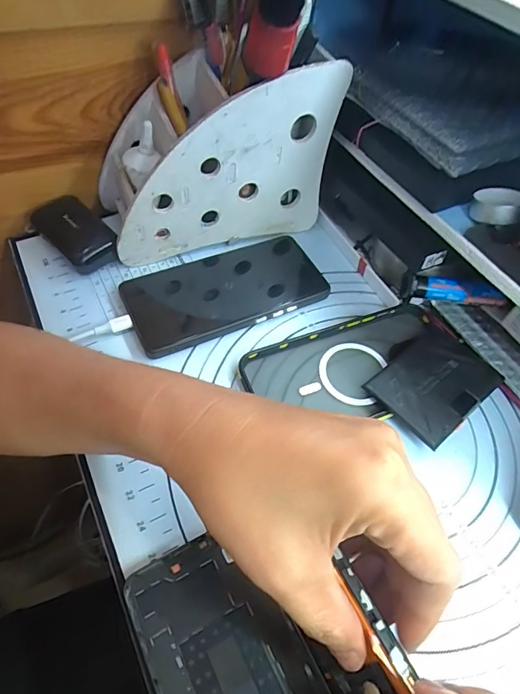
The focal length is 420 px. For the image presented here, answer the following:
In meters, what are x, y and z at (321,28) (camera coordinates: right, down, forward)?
(0.048, -0.250, 0.334)

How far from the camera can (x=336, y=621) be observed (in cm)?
16.5

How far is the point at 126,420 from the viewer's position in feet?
0.596

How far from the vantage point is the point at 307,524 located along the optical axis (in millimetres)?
152

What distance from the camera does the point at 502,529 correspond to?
266 mm

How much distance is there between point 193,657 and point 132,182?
311 mm

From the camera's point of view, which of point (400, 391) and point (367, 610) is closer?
point (367, 610)

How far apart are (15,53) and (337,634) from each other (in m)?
0.376

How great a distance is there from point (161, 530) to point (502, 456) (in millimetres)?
232

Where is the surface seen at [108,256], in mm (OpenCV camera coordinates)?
(-126, -75, 352)

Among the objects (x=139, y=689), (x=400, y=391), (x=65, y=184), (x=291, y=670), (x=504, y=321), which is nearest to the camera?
(x=291, y=670)

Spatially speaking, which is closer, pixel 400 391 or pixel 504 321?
pixel 400 391

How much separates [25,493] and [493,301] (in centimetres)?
79.6

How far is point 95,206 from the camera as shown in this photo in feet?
1.267

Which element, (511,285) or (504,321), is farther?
(504,321)

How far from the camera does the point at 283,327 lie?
0.347m

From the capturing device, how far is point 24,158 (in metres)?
0.335

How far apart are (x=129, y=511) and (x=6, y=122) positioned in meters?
0.290

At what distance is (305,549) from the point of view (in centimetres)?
15.3

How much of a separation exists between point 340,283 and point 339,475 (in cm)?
25.2

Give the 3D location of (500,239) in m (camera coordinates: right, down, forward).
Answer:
(0.159, -0.071, 0.280)

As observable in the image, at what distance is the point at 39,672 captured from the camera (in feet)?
1.297

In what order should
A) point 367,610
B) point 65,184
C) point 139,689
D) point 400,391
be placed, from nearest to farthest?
point 367,610, point 400,391, point 65,184, point 139,689
